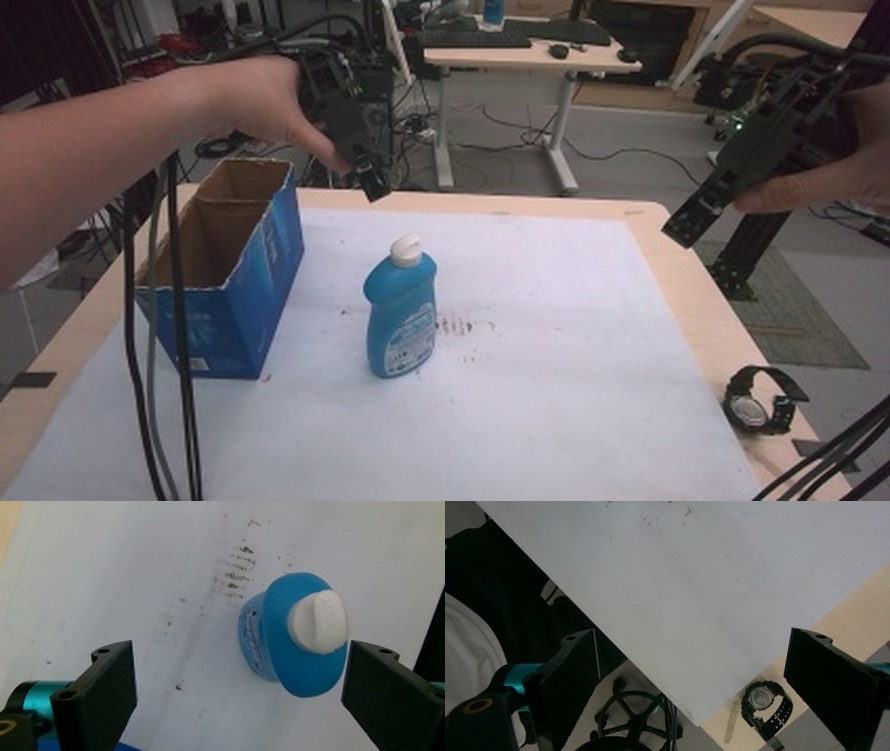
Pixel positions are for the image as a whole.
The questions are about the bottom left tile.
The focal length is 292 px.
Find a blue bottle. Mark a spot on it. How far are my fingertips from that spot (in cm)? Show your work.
Where the fingertips would meet: at (239, 671), depth ≈ 11.4 cm
Blue bottle: at (295, 638), depth ≈ 16.0 cm
Ahead = object depth − fingertip depth = 16.0 − 11.4 = 4.6 cm
Right of the fingertips ≈ 3.5 cm
Down from the fingertips ≈ -1.5 cm
Distance = √(ahead² + right² + down²) = √(4.6² + 3.5² + (-1.5)²) = 6.0 cm
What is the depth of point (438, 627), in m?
0.39
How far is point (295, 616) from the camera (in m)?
0.16
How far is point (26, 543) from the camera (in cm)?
33.9
